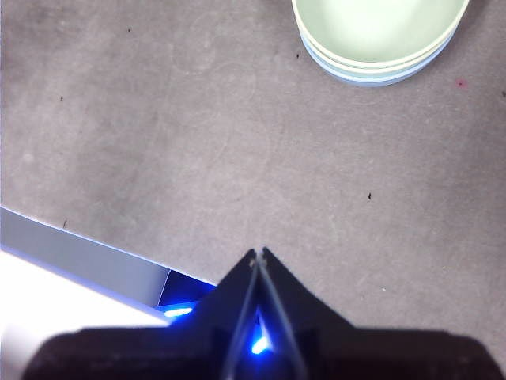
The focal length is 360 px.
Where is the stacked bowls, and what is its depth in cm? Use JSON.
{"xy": [379, 40], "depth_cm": 35.7}
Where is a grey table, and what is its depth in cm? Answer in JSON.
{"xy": [198, 142], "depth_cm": 39.7}
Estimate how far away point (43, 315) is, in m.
0.443
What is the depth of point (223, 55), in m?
0.402
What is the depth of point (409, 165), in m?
0.338
